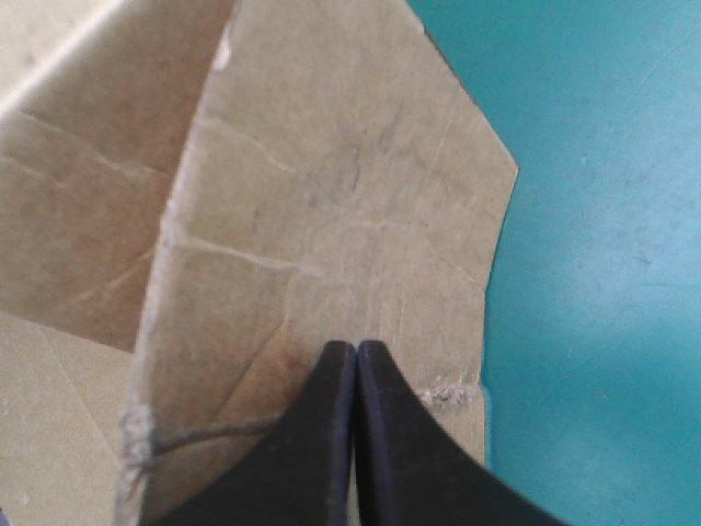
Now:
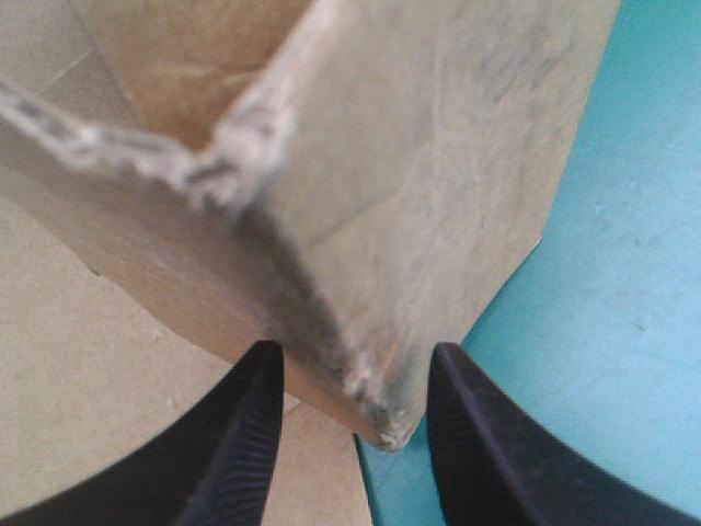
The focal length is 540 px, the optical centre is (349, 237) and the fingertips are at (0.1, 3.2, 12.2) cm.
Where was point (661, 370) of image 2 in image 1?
[673, 297]
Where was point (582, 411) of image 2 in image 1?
[609, 347]
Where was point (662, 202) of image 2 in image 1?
[643, 139]
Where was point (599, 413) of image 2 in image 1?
[626, 346]
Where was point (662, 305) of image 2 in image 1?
[662, 236]
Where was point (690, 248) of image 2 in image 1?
[678, 177]
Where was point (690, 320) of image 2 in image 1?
[691, 244]
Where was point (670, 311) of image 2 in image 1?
[671, 240]
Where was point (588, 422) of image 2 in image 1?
[618, 356]
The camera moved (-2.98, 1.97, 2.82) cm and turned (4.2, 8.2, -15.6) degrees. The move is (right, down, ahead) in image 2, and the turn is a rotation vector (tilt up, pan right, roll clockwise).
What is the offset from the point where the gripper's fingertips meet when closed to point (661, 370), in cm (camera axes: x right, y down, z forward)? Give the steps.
In image 1: (673, 297)
Lens distortion: small
With the camera's turn undone = (673, 297) rotated by (-4.2, -8.2, 15.6) degrees = (550, 402)
Shift in x = 550 - 661 = -111 px
Pixels from centre = 550 - 349 = 201 px
Depth = (focal length * move right - pixels from centre * move ahead) / shift = (540 * (-2.98) - 201 * 2.82) / (-111) = (-1609.2 - 566.82) / (-111) = -2176.02 / (-111) = 19.6 cm
Right of the camera = (x - centre x) * depth / focal length = (661 - 349) * 19.6 / 540 = 11.3 cm
Down from the camera = (y - centre y) * depth / focal length = (370 - 237) * 19.6 / 540 = 4.8 cm
From the fingertips = (right, down, depth) - fingertips = (11.3, 4.8, 19.6) - (0.1, 3.2, 12.2) = (11.2, 1.6, 7.4) cm
Between the fingers? no
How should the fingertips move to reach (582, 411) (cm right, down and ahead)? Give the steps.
In image 1: (609, 347)
Lens distortion: small
With the camera's turn undone = (609, 347) rotated by (-4.2, -8.2, 15.6) degrees = (482, 436)
Shift in x = 482 - 582 = -100 px
Pixels from centre = 482 - 349 = 133 px
Depth = (focal length * move right - pixels from centre * move ahead) / shift = (540 * (-2.98) - 133 * 2.82) / (-100) = (-1609.2 - 375.06) / (-100) = -1984.26 / (-100) = 19.8 cm
Right of the camera: about 8.4 cm
Down from the camera: about 6.3 cm
From the fingertips = (right, down, depth) - fingertips = (8.4, 6.3, 19.8) - (0.1, 3.2, 12.2) = (8.3, 3.1, 7.6) cm
Between the fingers? no
